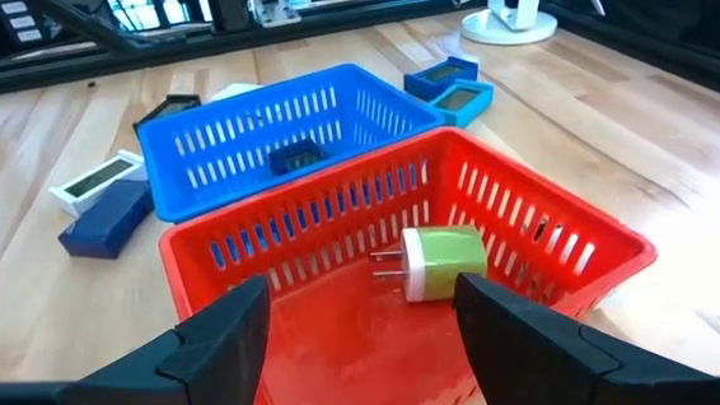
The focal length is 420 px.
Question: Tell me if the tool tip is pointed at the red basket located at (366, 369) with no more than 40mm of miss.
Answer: no

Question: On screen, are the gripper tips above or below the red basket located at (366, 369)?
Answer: above

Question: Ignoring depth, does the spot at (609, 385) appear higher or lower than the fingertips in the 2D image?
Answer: lower

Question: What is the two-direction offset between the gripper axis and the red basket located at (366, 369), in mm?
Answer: 4 right / 65 down

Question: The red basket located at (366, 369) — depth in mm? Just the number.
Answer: 181

